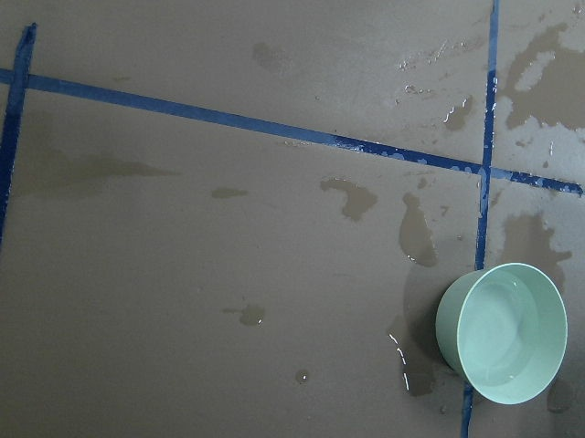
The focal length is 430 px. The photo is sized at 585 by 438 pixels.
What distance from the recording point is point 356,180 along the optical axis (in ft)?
1.20

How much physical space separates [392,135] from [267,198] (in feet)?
0.43

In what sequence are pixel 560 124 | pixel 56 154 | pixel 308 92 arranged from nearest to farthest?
pixel 56 154, pixel 308 92, pixel 560 124

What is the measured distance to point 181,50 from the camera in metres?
0.32

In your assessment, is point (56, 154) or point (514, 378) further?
point (514, 378)

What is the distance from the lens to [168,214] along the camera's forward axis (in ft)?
1.04

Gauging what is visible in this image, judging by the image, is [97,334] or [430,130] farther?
[430,130]

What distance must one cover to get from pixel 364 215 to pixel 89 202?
8.52 inches

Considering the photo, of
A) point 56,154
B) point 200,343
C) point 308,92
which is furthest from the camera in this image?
point 308,92

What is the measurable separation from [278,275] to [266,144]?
0.11 meters

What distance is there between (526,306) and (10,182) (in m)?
0.44

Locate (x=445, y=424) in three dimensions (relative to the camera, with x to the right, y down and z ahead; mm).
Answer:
(139, 185, 386)

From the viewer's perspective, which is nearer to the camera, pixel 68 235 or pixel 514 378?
pixel 68 235

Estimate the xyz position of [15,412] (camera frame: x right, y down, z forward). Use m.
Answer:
(-0.185, 0.128, 0.281)

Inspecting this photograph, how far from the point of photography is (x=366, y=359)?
14.32 inches

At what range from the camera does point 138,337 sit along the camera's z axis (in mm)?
307

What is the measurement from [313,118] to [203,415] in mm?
250

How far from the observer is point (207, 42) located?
1.083 ft

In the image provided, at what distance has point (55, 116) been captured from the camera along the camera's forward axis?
0.29 m

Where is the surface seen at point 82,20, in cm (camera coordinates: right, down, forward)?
(-15.0, -14.4, 30.3)

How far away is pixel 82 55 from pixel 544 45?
17.30 inches

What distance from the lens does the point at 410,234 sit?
0.38 metres

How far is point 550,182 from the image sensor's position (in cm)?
43.6
